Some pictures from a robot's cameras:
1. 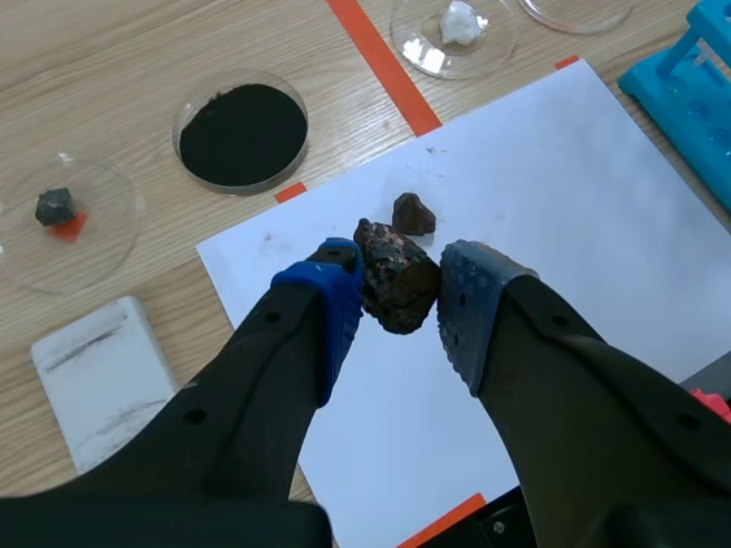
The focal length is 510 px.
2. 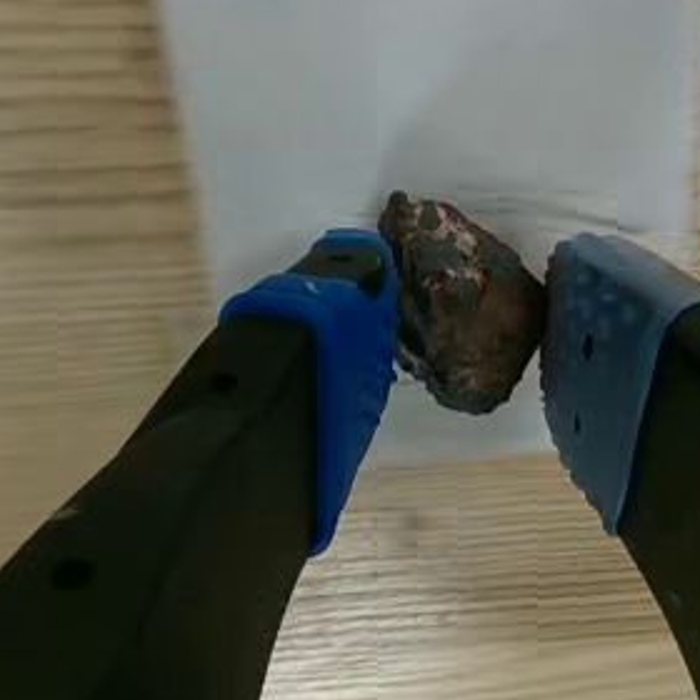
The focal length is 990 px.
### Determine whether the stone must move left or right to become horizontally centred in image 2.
left

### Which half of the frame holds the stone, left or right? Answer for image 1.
left

